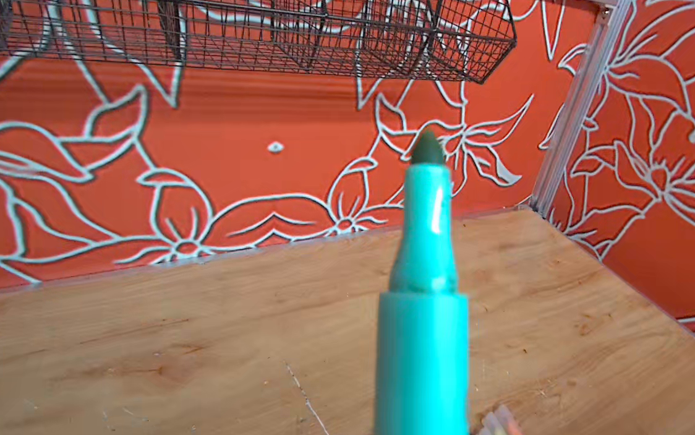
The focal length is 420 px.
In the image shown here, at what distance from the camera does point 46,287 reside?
52.6 centimetres

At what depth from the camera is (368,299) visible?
557 mm

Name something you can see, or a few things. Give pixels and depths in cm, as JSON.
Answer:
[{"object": "tabletop", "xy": [62, 409], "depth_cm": 40.6}, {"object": "green pen", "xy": [419, 409], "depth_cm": 5.8}]

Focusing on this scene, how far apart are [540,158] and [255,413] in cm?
70.2

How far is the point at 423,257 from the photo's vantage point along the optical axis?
0.062 m

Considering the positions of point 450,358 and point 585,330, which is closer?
point 450,358

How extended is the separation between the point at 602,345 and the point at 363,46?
1.614 feet

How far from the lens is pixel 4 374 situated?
432 mm

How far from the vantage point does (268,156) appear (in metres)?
0.590

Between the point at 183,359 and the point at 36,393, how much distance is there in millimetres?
117

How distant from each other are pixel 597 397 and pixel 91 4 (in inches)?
25.96

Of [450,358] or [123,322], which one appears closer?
[450,358]

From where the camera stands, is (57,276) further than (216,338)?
Yes

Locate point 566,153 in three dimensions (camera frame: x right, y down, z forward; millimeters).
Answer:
(458, -124, 806)

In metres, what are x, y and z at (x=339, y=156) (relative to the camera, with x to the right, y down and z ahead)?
(-0.005, -0.085, 0.634)

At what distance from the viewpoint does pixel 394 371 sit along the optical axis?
0.060 metres

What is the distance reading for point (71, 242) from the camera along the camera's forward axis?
546mm

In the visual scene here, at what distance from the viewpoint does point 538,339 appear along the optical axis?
20.56 inches
